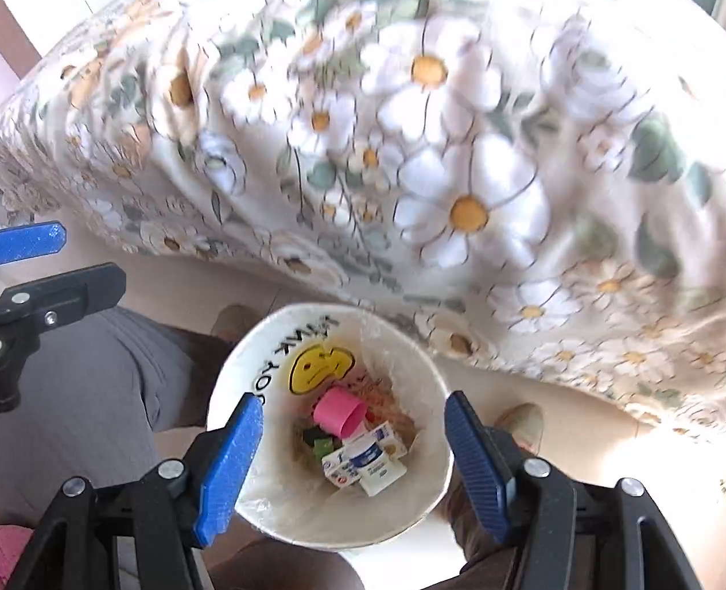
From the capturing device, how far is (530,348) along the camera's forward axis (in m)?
0.258

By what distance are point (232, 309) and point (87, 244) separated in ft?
2.144

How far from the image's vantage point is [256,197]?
225mm

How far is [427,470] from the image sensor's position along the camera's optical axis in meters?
0.347

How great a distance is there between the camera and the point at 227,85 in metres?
0.184

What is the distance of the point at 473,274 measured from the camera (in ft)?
0.663

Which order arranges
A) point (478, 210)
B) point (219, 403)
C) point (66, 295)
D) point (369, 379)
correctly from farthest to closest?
point (369, 379)
point (219, 403)
point (478, 210)
point (66, 295)

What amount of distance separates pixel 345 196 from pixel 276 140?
5.4 centimetres

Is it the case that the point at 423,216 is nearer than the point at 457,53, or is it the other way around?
the point at 457,53

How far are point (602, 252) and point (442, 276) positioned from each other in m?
0.101

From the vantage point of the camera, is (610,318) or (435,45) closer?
(435,45)

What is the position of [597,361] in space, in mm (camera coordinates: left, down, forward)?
(-204, 55, 254)

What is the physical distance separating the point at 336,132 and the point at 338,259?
9.5 centimetres

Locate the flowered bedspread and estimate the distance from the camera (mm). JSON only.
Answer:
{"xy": [442, 139], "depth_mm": 156}

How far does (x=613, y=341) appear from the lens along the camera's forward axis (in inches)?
8.53

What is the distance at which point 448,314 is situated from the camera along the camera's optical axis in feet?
0.929

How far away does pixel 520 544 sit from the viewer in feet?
0.172

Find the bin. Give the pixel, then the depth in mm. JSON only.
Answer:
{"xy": [299, 523], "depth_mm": 303}

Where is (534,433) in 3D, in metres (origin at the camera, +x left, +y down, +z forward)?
(-0.281, 0.221, 0.492)
